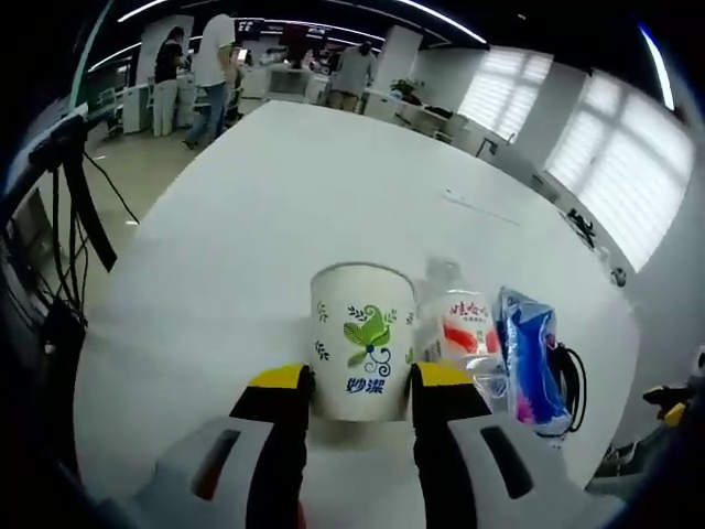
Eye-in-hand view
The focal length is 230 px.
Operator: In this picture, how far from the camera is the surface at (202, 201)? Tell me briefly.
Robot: The surface at (202, 201) has a depth from the camera of 0.227 m.
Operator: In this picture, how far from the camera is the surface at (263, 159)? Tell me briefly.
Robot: The surface at (263, 159) has a depth from the camera of 0.330 m.
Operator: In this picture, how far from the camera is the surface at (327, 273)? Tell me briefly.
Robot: The surface at (327, 273) has a depth from the camera of 0.120 m.
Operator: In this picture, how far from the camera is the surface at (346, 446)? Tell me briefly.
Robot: The surface at (346, 446) has a depth from the camera of 0.116 m.
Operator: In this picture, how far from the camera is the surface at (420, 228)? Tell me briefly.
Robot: The surface at (420, 228) has a depth from the camera of 0.311 m.
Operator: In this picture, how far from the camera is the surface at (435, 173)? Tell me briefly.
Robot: The surface at (435, 173) has a depth from the camera of 0.512 m.
